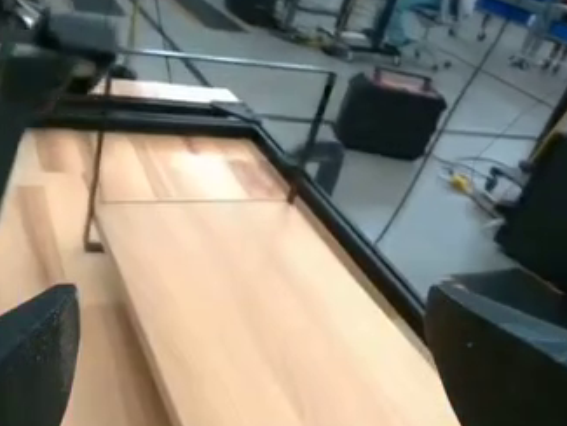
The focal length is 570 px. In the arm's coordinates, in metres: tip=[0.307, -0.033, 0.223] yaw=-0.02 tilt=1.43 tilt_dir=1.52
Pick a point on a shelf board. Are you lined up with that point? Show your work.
Shelf board: at (248, 327)
Going straight down, the gripper lands: below the image
Gap right in the image ~ 0.060 m
Gap up in the image ~ 0.219 m
Image right, in the arm's axes = (cos(yaw), sin(yaw)) = (cos(-0.02), sin(-0.02)) = (1.000, -0.020)
Image up, in the arm's axes = (-sin(yaw), cos(yaw)) = (0.020, 1.000)
Move = gap right * image right + gap up * image up = 0.060 * (1.000, -0.020) + 0.219 * (0.020, 1.000) = (0.064, 0.218) m
Goal = tip + move = (0.307, -0.033) + (0.064, 0.218) = (0.371, 0.185) m
Length of the move = sqrt(0.064**2 + 0.218**2) = 0.227 m
Lined up (within 0.02 m)? 0.227 >= 0.02, so no
